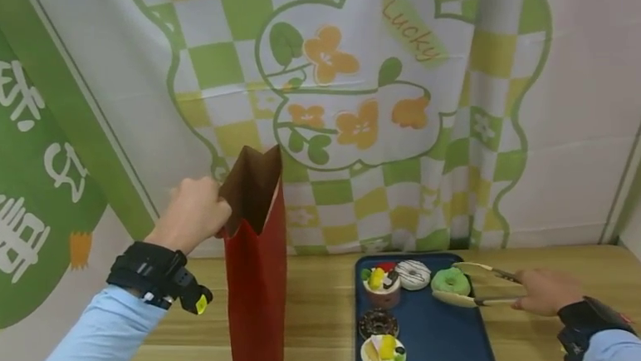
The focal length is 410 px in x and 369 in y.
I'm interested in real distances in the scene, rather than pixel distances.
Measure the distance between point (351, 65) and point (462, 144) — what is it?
31.5 centimetres

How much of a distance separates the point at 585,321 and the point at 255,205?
0.480m

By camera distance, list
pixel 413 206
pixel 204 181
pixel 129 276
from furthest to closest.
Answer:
pixel 413 206, pixel 204 181, pixel 129 276

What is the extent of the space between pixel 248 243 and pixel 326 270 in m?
0.445

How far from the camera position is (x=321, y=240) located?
2.860ft

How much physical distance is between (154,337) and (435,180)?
2.074 feet

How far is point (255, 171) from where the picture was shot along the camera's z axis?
654mm

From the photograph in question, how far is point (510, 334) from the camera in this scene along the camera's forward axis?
69.8 cm

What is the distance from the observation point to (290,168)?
72.1 centimetres

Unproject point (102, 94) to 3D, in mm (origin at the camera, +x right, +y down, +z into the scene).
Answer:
(-376, -164, 684)

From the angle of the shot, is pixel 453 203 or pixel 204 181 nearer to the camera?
pixel 204 181

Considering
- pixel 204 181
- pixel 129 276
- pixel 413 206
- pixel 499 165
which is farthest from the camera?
pixel 413 206

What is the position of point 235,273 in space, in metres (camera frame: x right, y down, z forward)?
(-0.106, 0.127, 0.500)

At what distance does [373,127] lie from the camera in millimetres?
664

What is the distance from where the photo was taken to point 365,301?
30.48 inches

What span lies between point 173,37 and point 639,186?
846mm

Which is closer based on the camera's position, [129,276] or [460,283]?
[129,276]

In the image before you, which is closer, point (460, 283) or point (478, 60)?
point (478, 60)

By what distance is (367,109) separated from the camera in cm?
64.4

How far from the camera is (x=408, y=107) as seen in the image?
687 mm

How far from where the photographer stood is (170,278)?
40.1 cm

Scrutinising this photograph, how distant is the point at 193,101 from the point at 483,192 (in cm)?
54.5

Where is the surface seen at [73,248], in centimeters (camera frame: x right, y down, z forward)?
(-42.7, 13.0, 68.7)
